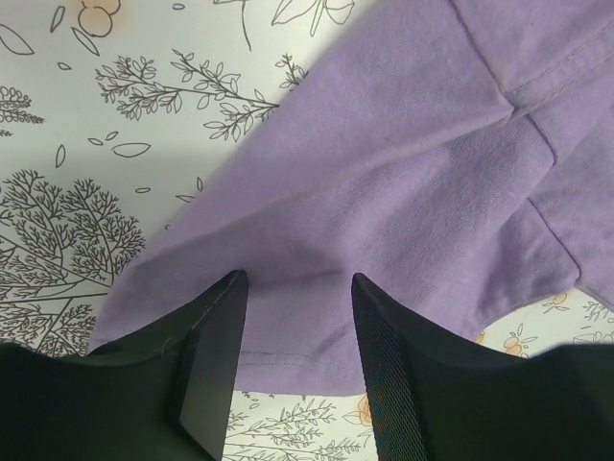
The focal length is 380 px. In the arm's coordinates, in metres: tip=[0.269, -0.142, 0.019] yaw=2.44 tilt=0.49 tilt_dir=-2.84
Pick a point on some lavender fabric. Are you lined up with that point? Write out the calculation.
Lavender fabric: pixel (436, 162)
Spot straight below the gripper: (292, 271)
Offset right in the picture ~ 0.057 m
Offset up in the picture ~ 0.042 m
Picture right, in the arm's axes = (cos(yaw), sin(yaw)) = (cos(2.44), sin(2.44)) = (-0.764, 0.645)
Picture up, in the arm's axes = (-sin(yaw), cos(yaw)) = (-0.645, -0.764)
Move = offset right * picture right + offset up * picture up = 0.057 * (-0.764, 0.645) + 0.042 * (-0.645, -0.764) = (-0.071, 0.005) m
Goal = tip + move = (0.269, -0.142) + (-0.071, 0.005) = (0.198, -0.137) m
Distance to move = sqrt((-0.071)**2 + 0.005**2) = 0.071 m
Lined up (within 0.02 m)? 0.071 >= 0.02, so no
